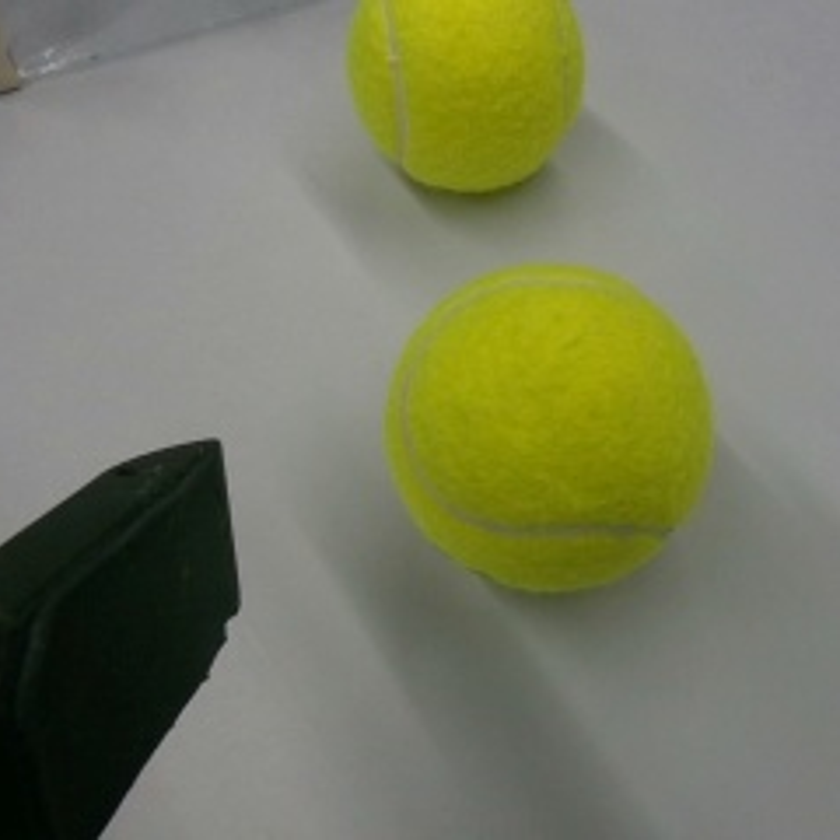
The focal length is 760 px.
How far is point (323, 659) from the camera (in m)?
0.164
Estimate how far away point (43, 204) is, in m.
0.226
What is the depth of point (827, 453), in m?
0.197
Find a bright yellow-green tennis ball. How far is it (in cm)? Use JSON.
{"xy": [467, 64], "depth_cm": 18.7}
